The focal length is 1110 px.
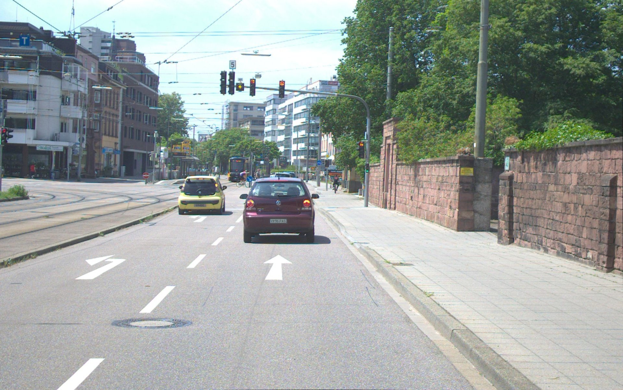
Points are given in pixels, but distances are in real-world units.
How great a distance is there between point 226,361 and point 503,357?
7.13ft

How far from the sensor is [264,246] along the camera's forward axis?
2335 centimetres

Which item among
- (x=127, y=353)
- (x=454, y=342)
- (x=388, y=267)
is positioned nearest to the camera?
(x=127, y=353)

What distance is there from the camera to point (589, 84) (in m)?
52.1

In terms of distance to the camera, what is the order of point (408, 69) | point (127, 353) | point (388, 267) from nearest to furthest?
point (127, 353) < point (388, 267) < point (408, 69)

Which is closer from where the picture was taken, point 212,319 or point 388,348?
point 388,348

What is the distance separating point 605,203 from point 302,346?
29.6 feet

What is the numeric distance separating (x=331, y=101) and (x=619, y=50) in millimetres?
19616

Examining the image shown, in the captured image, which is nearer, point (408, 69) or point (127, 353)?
point (127, 353)

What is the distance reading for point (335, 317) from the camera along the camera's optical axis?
11.6 m

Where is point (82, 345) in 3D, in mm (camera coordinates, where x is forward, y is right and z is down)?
(9533, -1942, 1317)

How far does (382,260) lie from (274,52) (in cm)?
4549

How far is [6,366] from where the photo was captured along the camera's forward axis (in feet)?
27.7

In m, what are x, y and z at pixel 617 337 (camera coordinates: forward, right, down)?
(9.66, 2.68, 1.26)

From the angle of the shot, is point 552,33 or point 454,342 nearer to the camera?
point 454,342

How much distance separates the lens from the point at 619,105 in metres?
49.6

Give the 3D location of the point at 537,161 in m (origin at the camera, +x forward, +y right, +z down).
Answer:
(22.32, 4.58, -0.60)

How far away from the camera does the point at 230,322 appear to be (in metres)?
11.0

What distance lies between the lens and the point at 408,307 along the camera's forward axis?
41.3 ft

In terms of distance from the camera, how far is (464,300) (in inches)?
483

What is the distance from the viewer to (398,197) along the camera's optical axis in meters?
46.8

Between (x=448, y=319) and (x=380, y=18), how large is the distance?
184 ft

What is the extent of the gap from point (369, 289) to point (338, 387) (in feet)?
22.2
